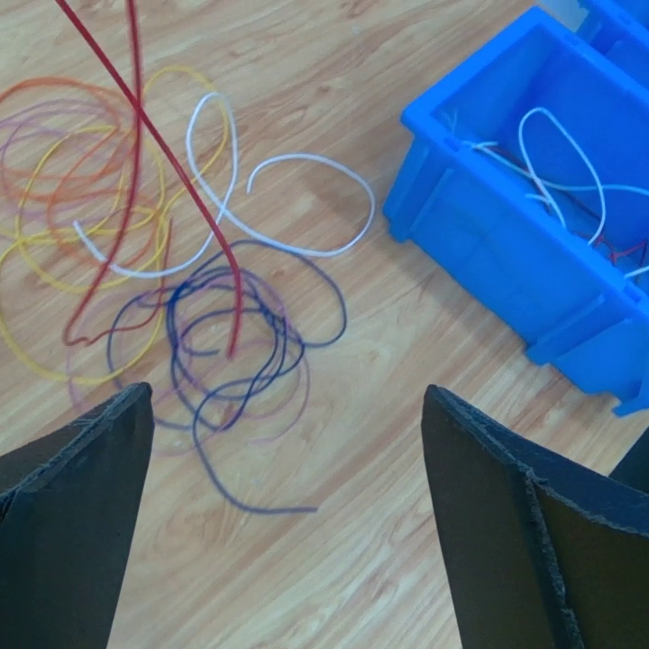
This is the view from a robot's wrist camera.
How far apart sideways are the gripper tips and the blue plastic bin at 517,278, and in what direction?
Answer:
right by 15.2 centimeters
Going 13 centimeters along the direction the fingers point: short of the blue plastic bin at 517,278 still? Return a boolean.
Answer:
true
